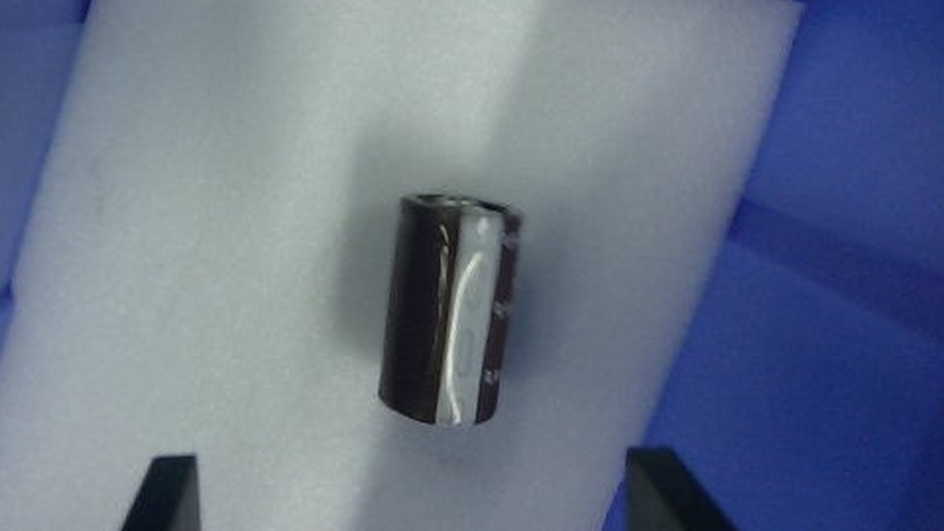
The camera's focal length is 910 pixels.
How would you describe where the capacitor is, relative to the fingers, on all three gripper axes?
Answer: Right: 0.018 m / up: 0.029 m / forward: 0.078 m
